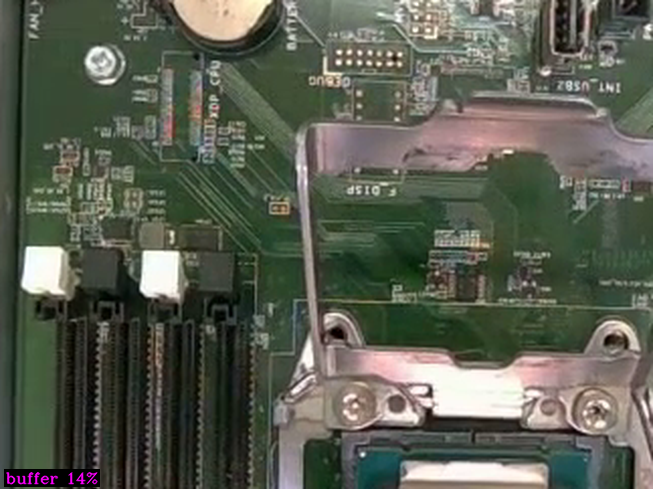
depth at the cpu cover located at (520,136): 15.6 centimeters
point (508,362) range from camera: 15.4 centimeters
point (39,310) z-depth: 15.2 centimeters
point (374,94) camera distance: 15.9 centimeters
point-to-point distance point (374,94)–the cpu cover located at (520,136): 3.0 centimeters
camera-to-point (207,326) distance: 15.9 centimeters
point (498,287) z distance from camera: 15.7 centimeters
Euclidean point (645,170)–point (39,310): 11.8 centimeters
